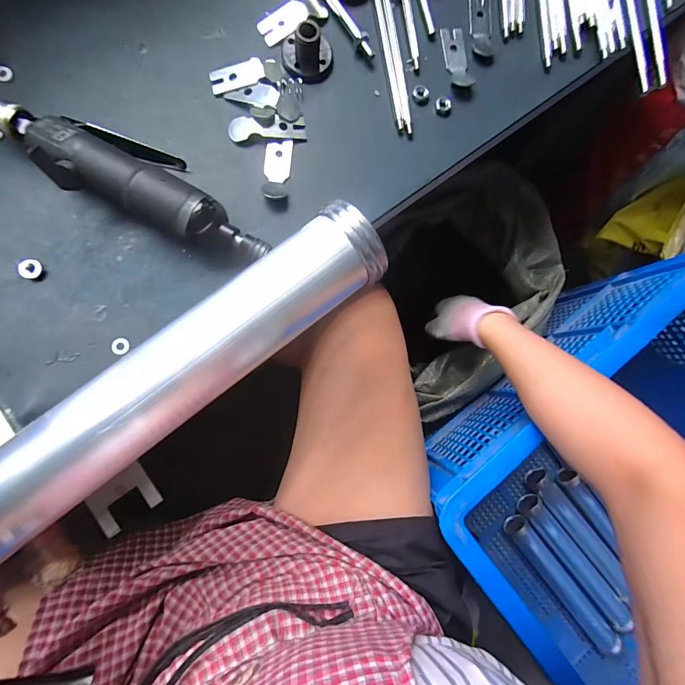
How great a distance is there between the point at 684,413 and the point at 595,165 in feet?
1.691

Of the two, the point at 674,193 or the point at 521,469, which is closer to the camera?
the point at 674,193

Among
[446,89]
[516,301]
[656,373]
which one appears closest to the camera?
[446,89]

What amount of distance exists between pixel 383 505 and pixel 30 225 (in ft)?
1.317

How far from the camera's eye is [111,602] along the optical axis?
33.8 cm

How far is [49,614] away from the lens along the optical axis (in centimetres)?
35.0

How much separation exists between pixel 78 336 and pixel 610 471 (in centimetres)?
43.3

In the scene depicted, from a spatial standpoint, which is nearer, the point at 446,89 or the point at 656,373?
the point at 446,89

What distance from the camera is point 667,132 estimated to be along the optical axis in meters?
0.502

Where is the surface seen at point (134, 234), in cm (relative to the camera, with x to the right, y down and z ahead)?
(-16.4, -8.5, 27.9)

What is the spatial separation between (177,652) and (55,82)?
47.4 cm

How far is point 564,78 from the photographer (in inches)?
13.21

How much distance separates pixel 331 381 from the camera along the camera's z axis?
1.234 feet

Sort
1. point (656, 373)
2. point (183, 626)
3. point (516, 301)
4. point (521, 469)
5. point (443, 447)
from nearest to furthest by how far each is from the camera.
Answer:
point (183, 626) → point (443, 447) → point (516, 301) → point (656, 373) → point (521, 469)

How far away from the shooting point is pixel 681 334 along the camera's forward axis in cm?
62.4

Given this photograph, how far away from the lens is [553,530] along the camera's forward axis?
829 mm

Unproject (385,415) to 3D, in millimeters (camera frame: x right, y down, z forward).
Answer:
(46, 77, 376)

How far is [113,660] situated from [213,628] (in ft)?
0.410

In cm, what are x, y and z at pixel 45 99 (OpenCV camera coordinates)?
(-23.2, -19.0, 27.6)

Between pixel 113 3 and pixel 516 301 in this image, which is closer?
pixel 113 3

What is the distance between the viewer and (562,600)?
0.821m

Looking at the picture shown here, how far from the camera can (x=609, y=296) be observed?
601 millimetres

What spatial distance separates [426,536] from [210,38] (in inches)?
20.50
